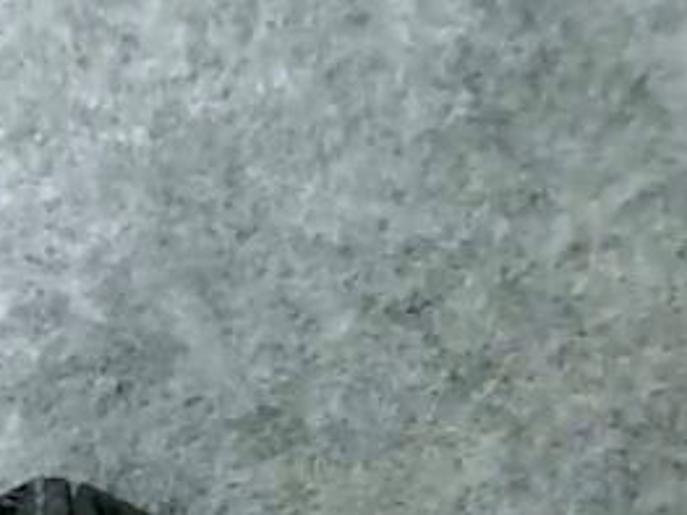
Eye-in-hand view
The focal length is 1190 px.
Is the point at (x=90, y=390) less than 200 mm out from the lens? Yes or no?
Yes.
How far is the point at (x=387, y=424) from where the picture was taken in millimeters?
Approximately 138 mm.
Between the point at (x=646, y=346) and the point at (x=90, y=390), how far is it in millimeters?
Approximately 63 mm.
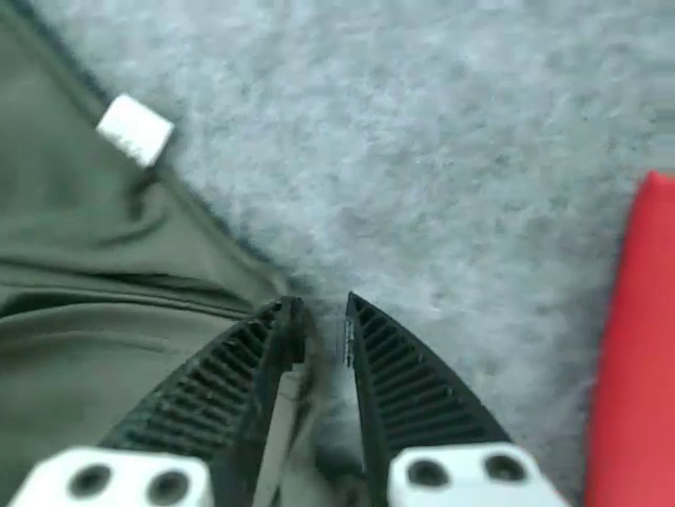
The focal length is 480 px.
Is the point at (x=539, y=338) less than 300 mm out from the lens? Yes or no?
Yes.
How far is the point at (x=139, y=31) from where the picture was taken in millimeters?
Approximately 125 mm.
Between the point at (x=145, y=217) and the point at (x=235, y=448), how far is it in millimeters?
Approximately 75 mm.
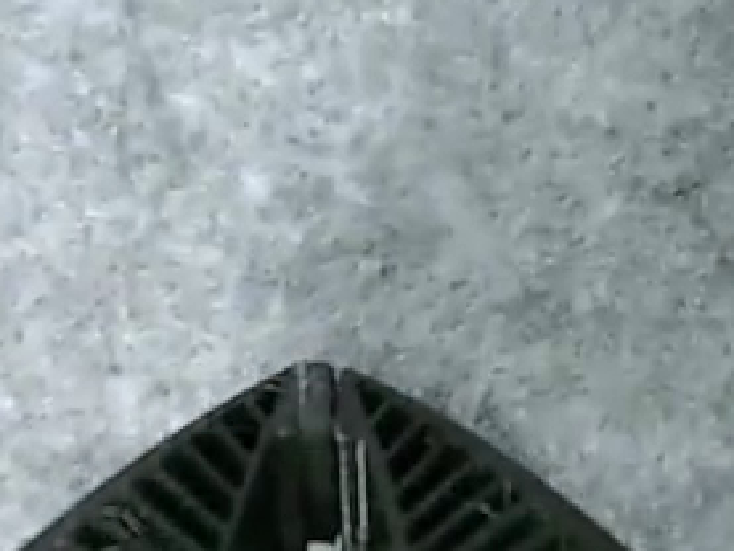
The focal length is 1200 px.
Is the point at (x=597, y=284) less than 300 mm out from the lens? Yes or no?
Yes.
How far is the point at (x=491, y=260) from where the picture was taken in millimeters?
Approximately 135 mm.
Between the point at (x=160, y=427) and the point at (x=491, y=260), how far is it in millimeters?
Approximately 42 mm.
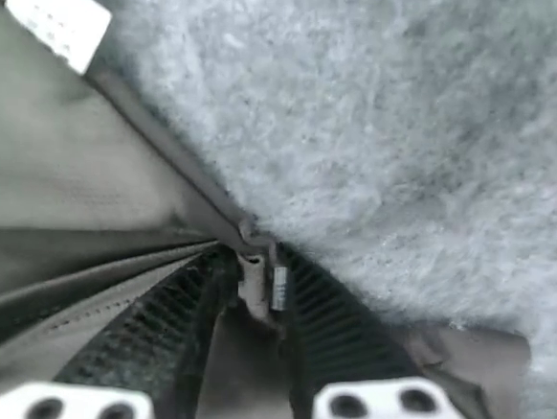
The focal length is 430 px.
Is the point at (x=226, y=127) less than 40 mm out from the lens? Yes or no?
No.
How far is the point at (x=445, y=69) from where the picture was taken in millimeters?
Approximately 93 mm.
Between the point at (x=393, y=251) and the point at (x=226, y=127), how far is it in millimeters?
Approximately 60 mm.
